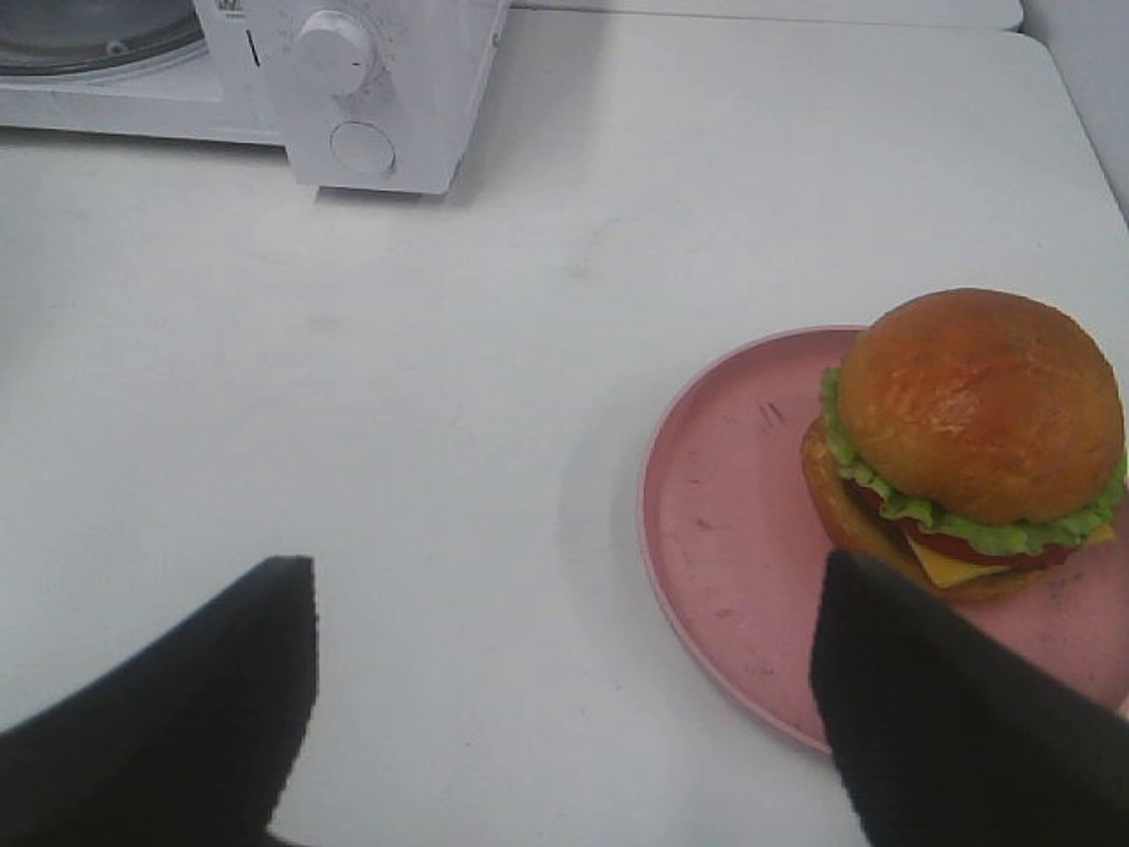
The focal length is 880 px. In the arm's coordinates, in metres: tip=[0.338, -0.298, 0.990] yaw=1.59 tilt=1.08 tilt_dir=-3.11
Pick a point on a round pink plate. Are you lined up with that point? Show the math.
Round pink plate: at (732, 530)
Going straight down, the gripper lands: below the picture
Offset right in the picture ≈ 0.074 m
Offset up in the picture ≈ 0.150 m
Picture right, in the arm's axes = (cos(yaw), sin(yaw)) = (cos(1.59), sin(1.59)) = (-0.019, 1.000)
Picture up, in the arm's axes = (-sin(yaw), cos(yaw)) = (-1.000, -0.019)
Move = offset right × picture right + offset up × picture up = 0.074 × (-0.019, 1.000) + 0.150 × (-1.000, -0.019) = (-0.151, 0.071) m
Goal = tip + move = (0.338, -0.298) + (-0.151, 0.071) = (0.187, -0.227) m
Distance to move = √((-0.151)² + 0.071²) = 0.167 m
Lined up (within 0.02 m)? 0.167 ≥ 0.02, so no
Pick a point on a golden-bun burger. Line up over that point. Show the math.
Golden-bun burger: at (969, 443)
Going straight down, the gripper lands: below the picture
Offset right in the picture ≈ 0.133 m
Offset up in the picture ≈ 0.120 m
Picture right, in the arm's axes = (cos(yaw), sin(yaw)) = (cos(1.59), sin(1.59)) = (-0.019, 1.000)
Picture up, in the arm's axes = (-sin(yaw), cos(yaw)) = (-1.000, -0.019)
Move = offset right × picture right + offset up × picture up = 0.133 × (-0.019, 1.000) + 0.120 × (-1.000, -0.019) = (-0.123, 0.131) m
Goal = tip + move = (0.338, -0.298) + (-0.123, 0.131) = (0.215, -0.167) m
Distance to move = √((-0.123)² + 0.131²) = 0.180 m
Lined up before moving (within 0.02 m)? 0.180 ≥ 0.02, so no
